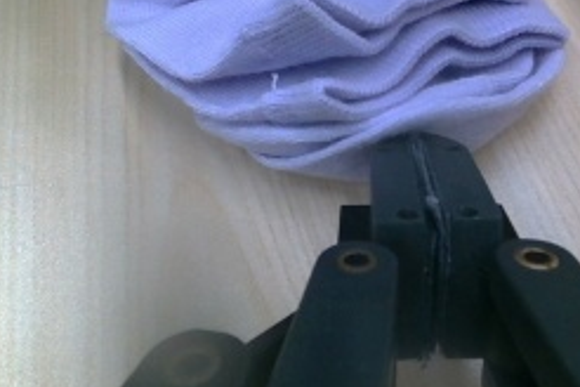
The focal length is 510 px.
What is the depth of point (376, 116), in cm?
9.3
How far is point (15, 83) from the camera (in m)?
0.133
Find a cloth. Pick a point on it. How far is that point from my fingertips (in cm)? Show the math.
Where the fingertips would meet: pixel (409, 187), depth ≈ 11.2 cm
Cloth: pixel (326, 5), depth ≈ 8.4 cm
Forward = object depth − fingertip depth = 8.4 − 11.2 = -2.8 cm
Right of the fingertips ≈ -1.6 cm
Down from the fingertips ≈ -3.2 cm
Straight-line distance = √(forward² + right² + down²) = √((-2.8)² + (-1.6)² + (-3.2)²) = 4.5 cm
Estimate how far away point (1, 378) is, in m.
0.103
